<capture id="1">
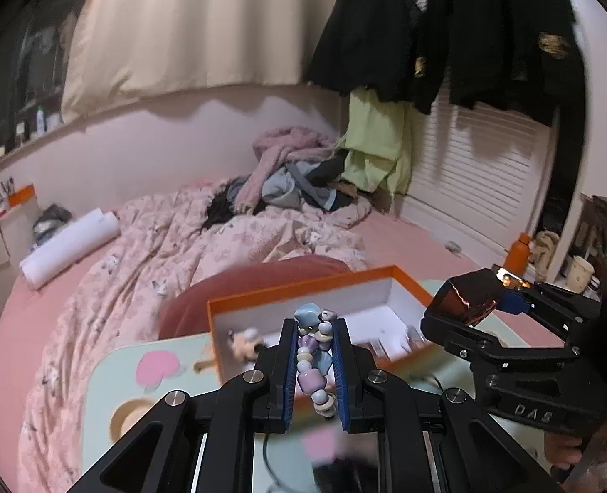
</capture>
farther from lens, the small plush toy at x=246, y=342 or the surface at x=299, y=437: small plush toy at x=246, y=342
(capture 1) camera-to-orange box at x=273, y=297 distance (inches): 10.8
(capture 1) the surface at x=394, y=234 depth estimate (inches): 38.0
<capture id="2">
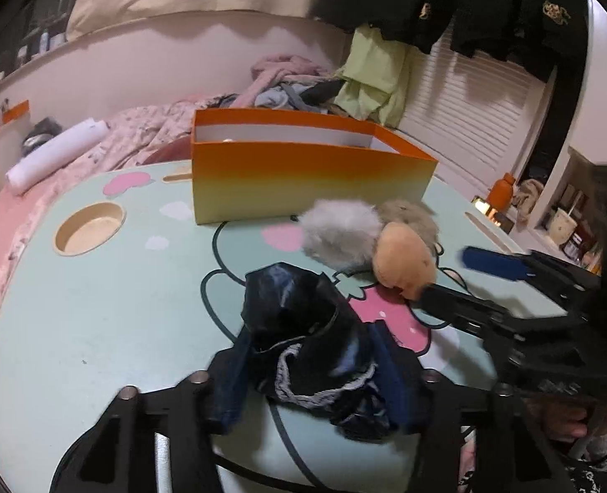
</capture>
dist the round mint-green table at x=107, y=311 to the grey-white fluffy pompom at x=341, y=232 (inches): 6.1
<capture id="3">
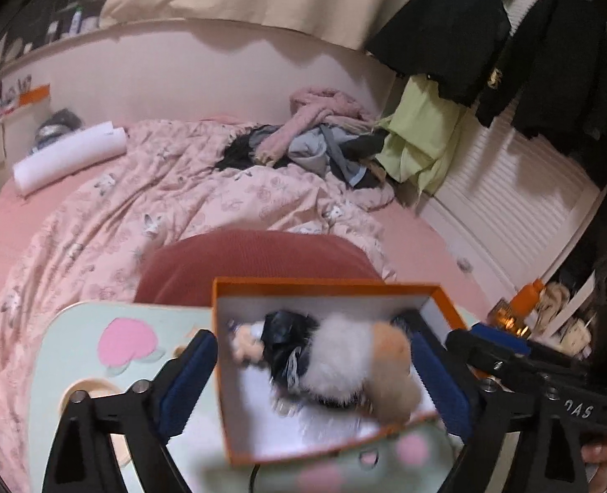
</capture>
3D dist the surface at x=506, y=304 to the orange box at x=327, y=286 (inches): 27.4
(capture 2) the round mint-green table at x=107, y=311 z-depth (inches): 4.6
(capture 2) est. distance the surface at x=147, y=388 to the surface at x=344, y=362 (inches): 3.7
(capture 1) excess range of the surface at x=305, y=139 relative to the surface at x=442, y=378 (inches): 38.7
